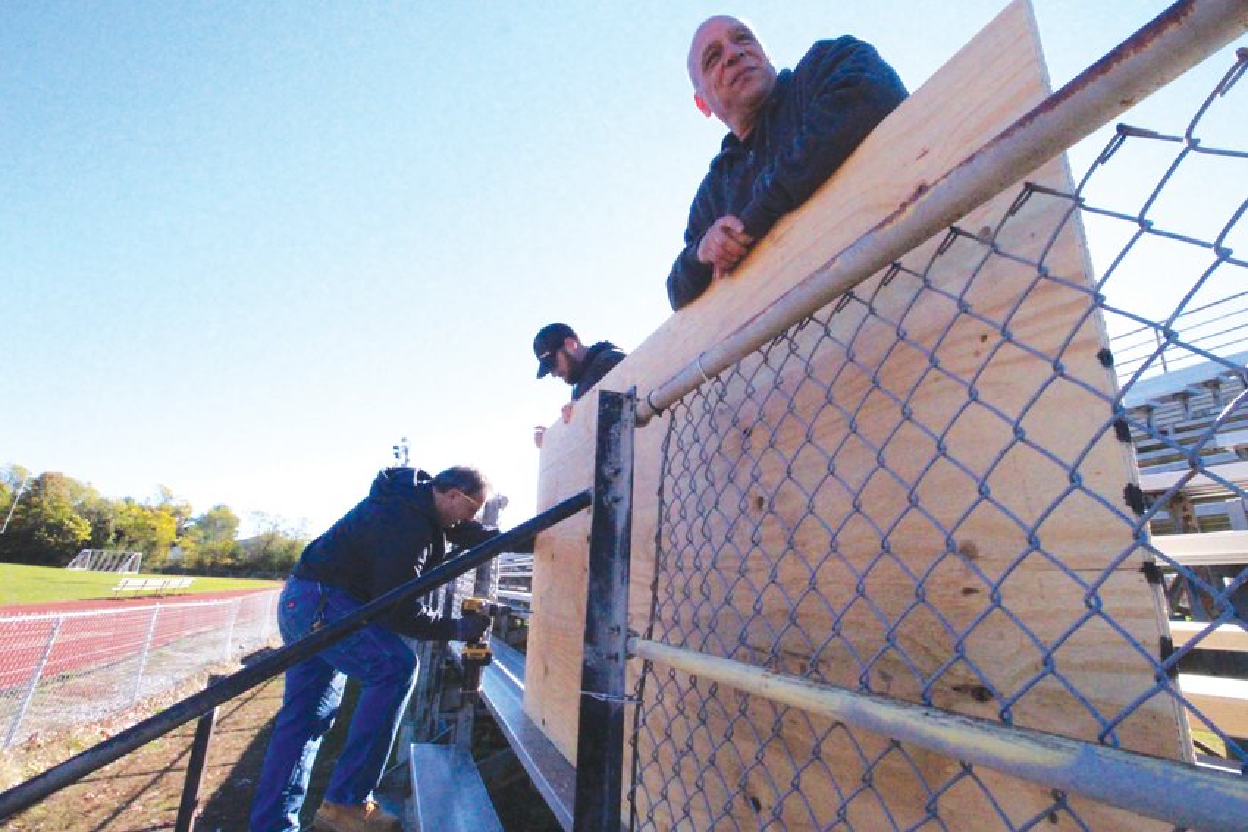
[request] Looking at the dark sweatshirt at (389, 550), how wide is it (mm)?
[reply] 559 millimeters wide.
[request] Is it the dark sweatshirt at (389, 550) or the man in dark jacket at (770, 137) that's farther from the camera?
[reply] The dark sweatshirt, by depth.
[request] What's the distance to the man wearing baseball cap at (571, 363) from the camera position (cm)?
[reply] About 223.5 centimeters.
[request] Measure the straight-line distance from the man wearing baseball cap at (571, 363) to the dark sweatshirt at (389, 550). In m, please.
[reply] Roughly 0.875 meters.
